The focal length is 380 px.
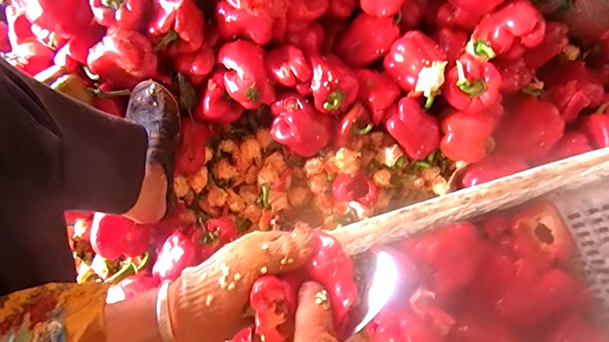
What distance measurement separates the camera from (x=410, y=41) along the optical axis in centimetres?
67.2

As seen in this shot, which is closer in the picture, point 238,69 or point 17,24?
point 238,69

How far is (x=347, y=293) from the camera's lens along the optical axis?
303mm

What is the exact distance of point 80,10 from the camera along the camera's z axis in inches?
24.74

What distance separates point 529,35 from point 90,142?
27.99 inches

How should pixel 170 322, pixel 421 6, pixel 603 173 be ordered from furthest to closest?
pixel 421 6
pixel 603 173
pixel 170 322

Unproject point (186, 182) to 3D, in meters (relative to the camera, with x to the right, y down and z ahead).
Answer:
(-0.219, 0.022, 0.704)

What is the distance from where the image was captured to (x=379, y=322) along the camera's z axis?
60.3 cm

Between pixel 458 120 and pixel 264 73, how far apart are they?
0.35m

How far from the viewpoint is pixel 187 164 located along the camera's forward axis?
0.67m

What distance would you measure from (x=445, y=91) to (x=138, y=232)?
1.970 ft

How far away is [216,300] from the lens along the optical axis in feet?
0.97

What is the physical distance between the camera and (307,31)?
711mm

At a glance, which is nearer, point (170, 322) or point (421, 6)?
point (170, 322)

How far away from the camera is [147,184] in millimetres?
610

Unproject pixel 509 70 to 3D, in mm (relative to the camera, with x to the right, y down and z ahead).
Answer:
(383, -187, 706)

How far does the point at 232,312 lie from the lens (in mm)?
306

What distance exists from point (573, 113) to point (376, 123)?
40.1 cm

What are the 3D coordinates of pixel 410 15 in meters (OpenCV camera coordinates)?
(0.205, -0.300, 0.732)

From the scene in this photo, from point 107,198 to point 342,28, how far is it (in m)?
0.51

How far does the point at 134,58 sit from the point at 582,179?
76.1cm

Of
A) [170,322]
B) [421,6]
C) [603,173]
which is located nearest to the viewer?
[170,322]

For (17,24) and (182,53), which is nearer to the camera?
(182,53)
